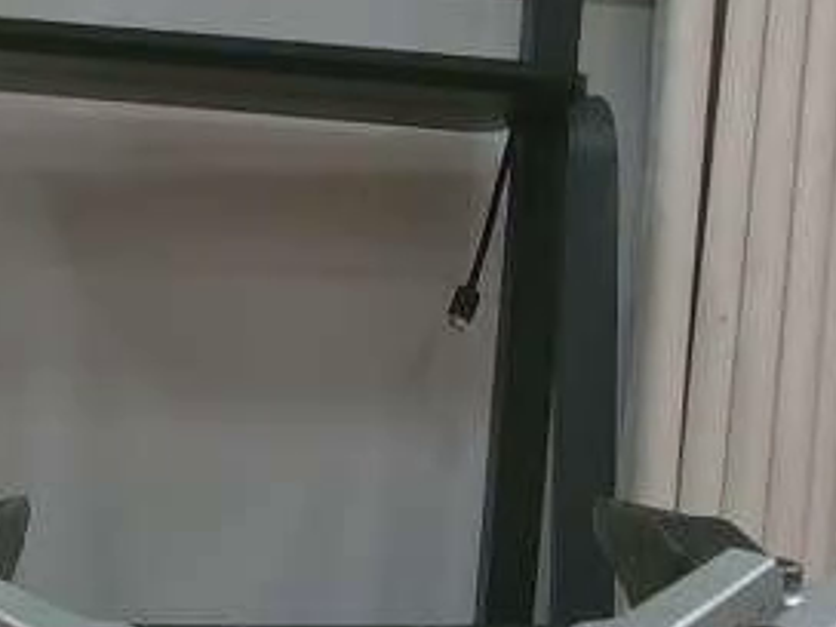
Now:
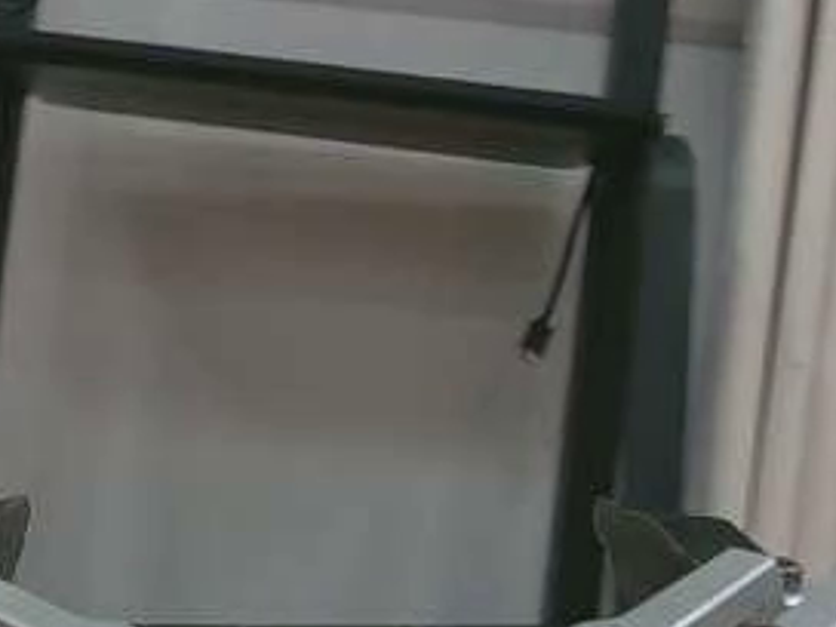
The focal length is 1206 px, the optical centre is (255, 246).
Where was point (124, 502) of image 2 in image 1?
[55, 490]
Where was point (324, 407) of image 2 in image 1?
[254, 383]
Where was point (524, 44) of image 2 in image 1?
[439, 8]
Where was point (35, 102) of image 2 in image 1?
out of view
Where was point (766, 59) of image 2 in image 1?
[680, 16]
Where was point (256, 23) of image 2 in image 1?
out of view
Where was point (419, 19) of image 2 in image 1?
out of view
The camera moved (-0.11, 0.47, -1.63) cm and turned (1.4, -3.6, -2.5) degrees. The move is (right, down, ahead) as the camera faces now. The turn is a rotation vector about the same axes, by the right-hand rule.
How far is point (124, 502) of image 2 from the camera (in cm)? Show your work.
In image 1: (55, 490)
Lens distortion: small
With the camera's turn undone = (55, 490) rotated by (-1.4, 3.6, 2.5) degrees = (120, 511)
Shift in y = 511 − 502 = 9 px, too small to triangulate
Estimated depth ≈ 111.6 cm
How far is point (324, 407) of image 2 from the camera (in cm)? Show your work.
In image 1: (254, 383)
Lens distortion: small
With the camera's turn undone = (254, 383) rotated by (-1.4, 3.6, 2.5) degrees = (323, 415)
Shift in y = 415 − 407 = 8 px, too small to triangulate
Estimated depth ≈ 110.8 cm
